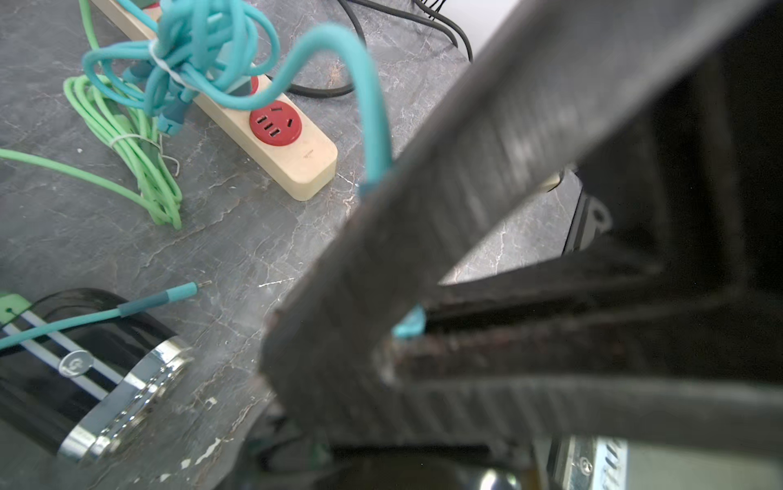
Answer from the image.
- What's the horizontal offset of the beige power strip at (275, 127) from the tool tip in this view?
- Left by 8.5 centimetres.
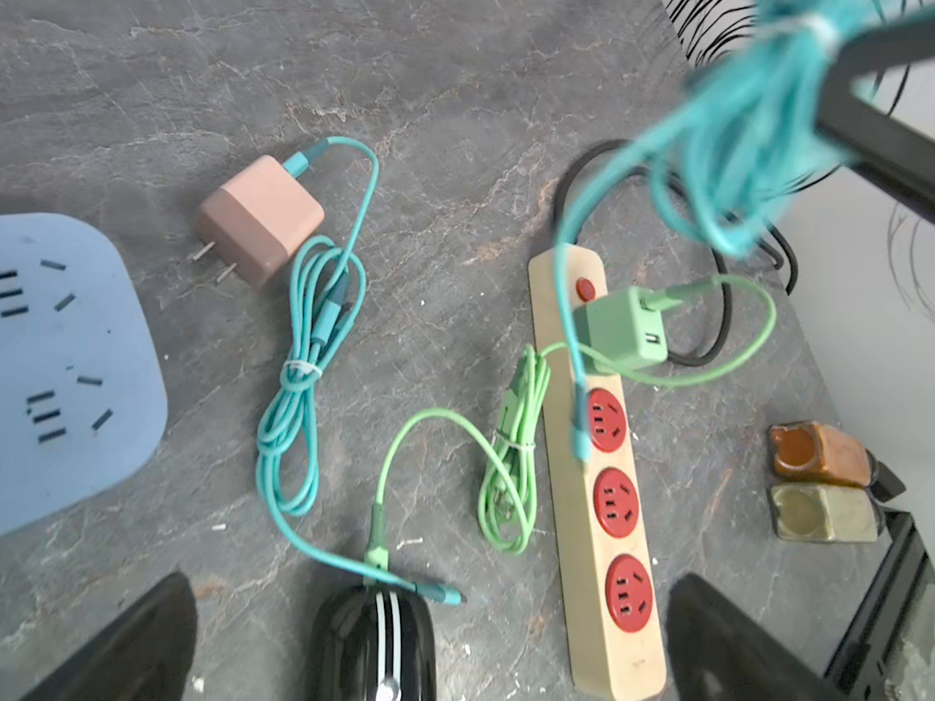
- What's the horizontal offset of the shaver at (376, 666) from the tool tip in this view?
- Left by 2.3 centimetres.
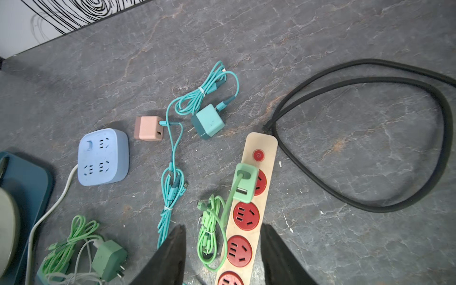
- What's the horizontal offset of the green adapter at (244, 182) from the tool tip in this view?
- Right by 2.3 centimetres.
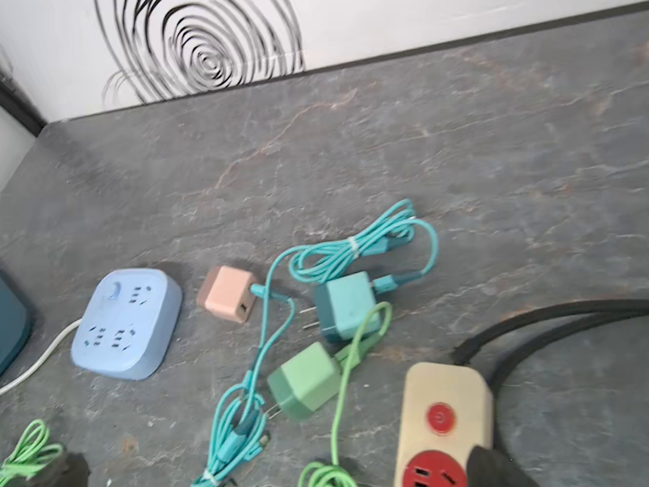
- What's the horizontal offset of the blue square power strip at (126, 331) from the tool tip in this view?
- Left by 14.4 centimetres.
